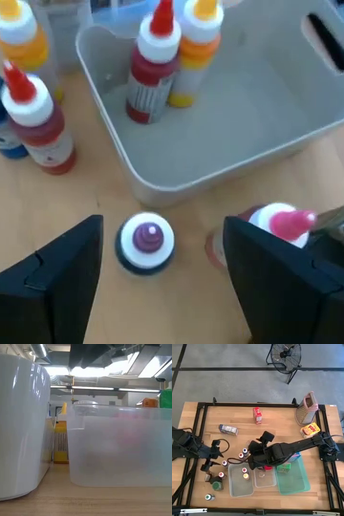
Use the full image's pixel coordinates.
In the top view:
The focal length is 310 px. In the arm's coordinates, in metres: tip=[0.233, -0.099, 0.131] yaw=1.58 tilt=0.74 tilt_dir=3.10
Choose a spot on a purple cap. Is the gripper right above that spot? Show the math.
Purple cap: pixel (146, 242)
Spot straight below the gripper: (151, 248)
Gap right in the image ≈ -0.002 m
Gap up in the image ≈ 0.003 m
Image right, in the arm's axes = (cos(yaw), sin(yaw)) = (cos(1.58), sin(1.58)) = (-0.009, 1.000)
Image up, in the arm's axes = (-sin(yaw), cos(yaw)) = (-1.000, -0.009)
Move = gap right × image right + gap up × image up = -0.002 × (-0.009, 1.000) + 0.003 × (-1.000, -0.009) = (-0.003, -0.002) m
New position = tip + move = (0.233, -0.099) + (-0.003, -0.002) = (0.230, -0.101) m
Length of the move = √((-0.003)² + (-0.002)²) = 0.004 m
Lined up (within 0.02 m)? 0.004 < 0.02, so yes
